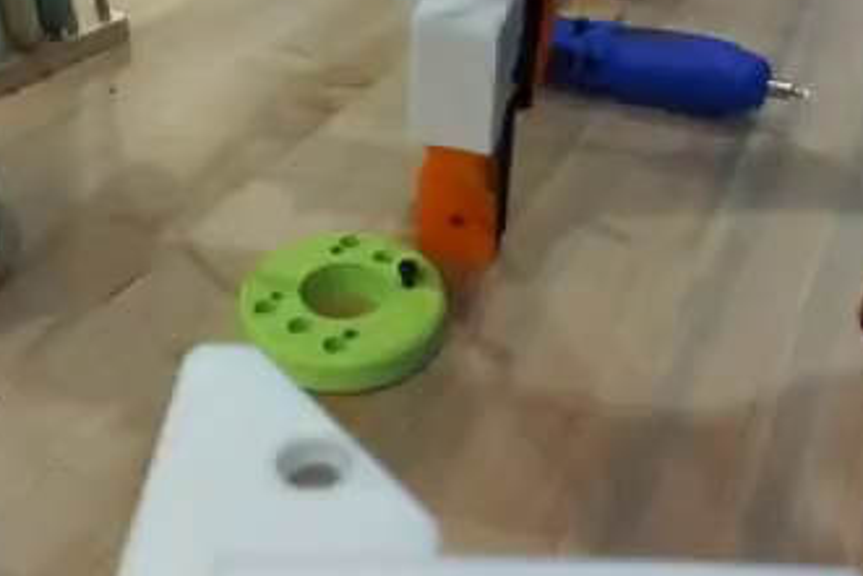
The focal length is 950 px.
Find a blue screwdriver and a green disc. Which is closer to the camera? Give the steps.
Blue screwdriver: at (689, 74), depth ≈ 56.4 cm
Green disc: at (342, 295), depth ≈ 42.7 cm
Depths: 42.7 < 56.4
Closer to the camera: green disc
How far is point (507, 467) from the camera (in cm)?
36.1
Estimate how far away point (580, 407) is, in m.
0.387
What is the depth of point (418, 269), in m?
0.425
